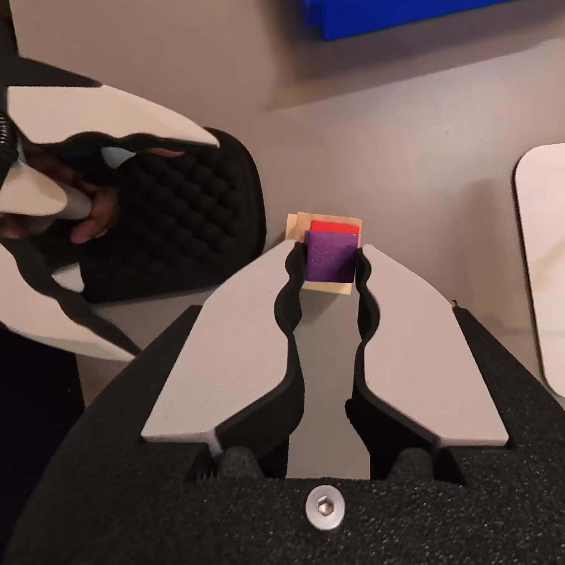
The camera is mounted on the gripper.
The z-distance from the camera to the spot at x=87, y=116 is 169 mm.
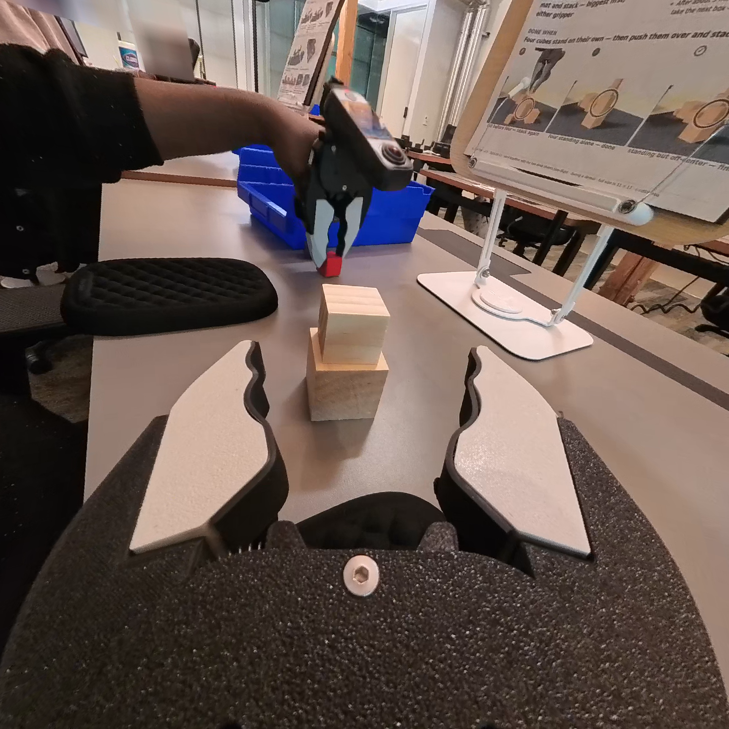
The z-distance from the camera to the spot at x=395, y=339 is 335 mm.
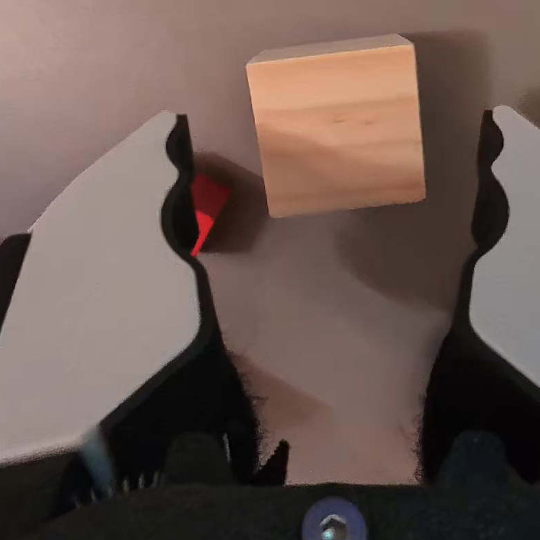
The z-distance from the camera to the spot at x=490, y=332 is 73 mm.
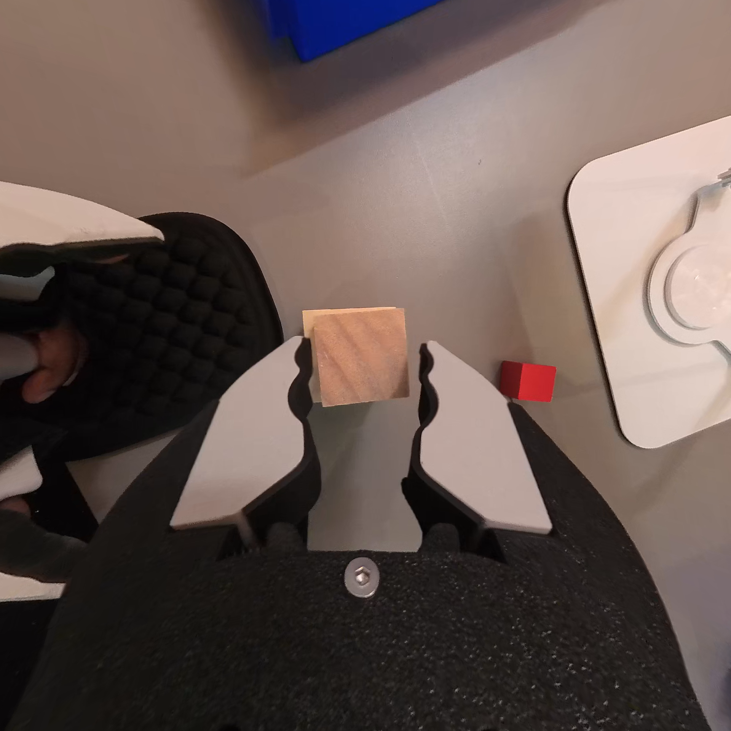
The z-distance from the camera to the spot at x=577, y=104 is 218 mm.
